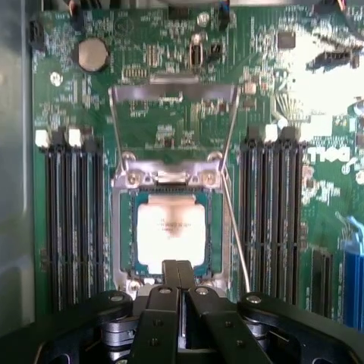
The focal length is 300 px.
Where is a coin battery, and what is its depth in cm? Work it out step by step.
Pixel: (92, 53)
Edges: (93, 38), (93, 72)
Size in the image = 72 − 38 = 34 px
Real size ≈ 2.1 cm
Depth = focal length × real size ÷ size in the image = 300 × 2.1 ÷ 34 = 18.5 cm
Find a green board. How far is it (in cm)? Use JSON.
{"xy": [137, 30], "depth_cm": 18.8}
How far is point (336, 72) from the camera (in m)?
0.183
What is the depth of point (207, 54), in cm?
18.3
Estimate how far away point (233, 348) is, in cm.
7.3
